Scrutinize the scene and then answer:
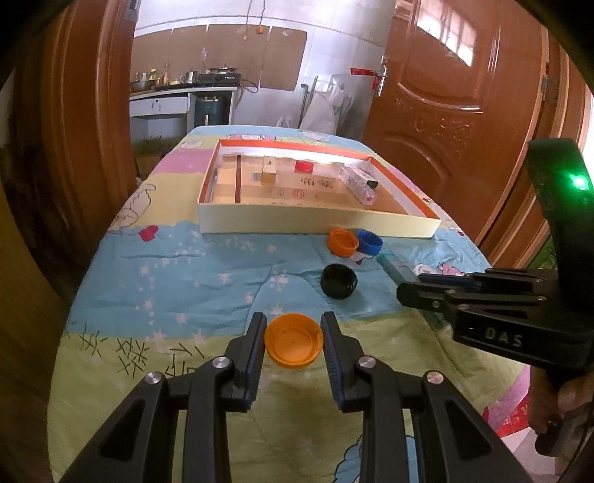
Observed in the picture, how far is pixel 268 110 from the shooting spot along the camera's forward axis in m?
1.742

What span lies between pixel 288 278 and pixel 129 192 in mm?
243

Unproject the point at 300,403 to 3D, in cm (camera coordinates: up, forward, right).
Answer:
(-8.6, 11.7, 0.3)

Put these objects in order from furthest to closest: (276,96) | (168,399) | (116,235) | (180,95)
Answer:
(276,96)
(180,95)
(116,235)
(168,399)

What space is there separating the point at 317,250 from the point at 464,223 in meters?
0.617

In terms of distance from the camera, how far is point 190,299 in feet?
0.505

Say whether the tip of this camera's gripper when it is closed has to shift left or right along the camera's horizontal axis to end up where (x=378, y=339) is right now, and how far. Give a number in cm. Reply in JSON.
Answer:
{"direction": "right", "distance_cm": 6.4}

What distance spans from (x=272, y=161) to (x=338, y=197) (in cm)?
10.6

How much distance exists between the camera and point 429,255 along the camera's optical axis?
246 millimetres

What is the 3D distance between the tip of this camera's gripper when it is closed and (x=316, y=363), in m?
0.037

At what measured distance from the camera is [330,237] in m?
0.218

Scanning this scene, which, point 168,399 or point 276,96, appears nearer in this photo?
point 168,399

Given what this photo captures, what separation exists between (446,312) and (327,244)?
13.1 cm

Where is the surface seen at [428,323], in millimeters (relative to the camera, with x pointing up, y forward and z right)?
(-58, 176, 120)

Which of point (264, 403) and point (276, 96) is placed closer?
point (264, 403)

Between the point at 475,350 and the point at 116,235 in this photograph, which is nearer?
the point at 475,350

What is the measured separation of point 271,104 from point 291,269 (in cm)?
208.7

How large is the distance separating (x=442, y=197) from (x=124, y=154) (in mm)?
842

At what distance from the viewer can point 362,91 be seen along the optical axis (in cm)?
136.7

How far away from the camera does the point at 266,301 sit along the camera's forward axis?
168 millimetres

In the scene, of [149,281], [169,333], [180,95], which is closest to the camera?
[169,333]

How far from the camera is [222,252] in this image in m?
0.194

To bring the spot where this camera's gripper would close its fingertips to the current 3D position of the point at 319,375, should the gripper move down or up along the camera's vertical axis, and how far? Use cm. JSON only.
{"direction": "down", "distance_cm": 4.0}

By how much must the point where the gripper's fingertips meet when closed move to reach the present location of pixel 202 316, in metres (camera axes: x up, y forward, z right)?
(-0.005, 0.016, -0.064)

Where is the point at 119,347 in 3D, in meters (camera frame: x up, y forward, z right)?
(-0.059, 0.111, -0.118)

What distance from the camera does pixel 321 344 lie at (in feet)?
0.362

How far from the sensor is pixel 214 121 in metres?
1.442
